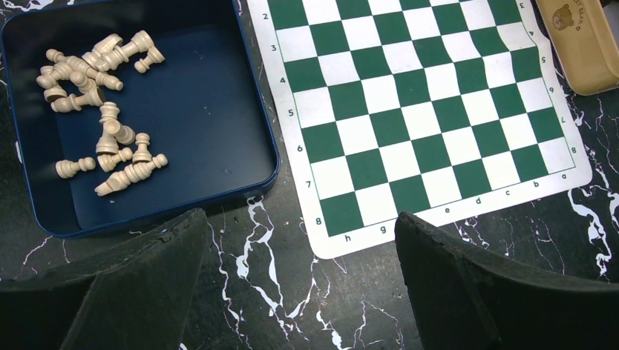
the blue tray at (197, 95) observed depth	31.5 cm.
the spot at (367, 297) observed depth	30.7 cm.
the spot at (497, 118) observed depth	36.0 cm.
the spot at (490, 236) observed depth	33.6 cm.
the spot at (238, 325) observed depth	28.6 cm.
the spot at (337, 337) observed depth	29.7 cm.
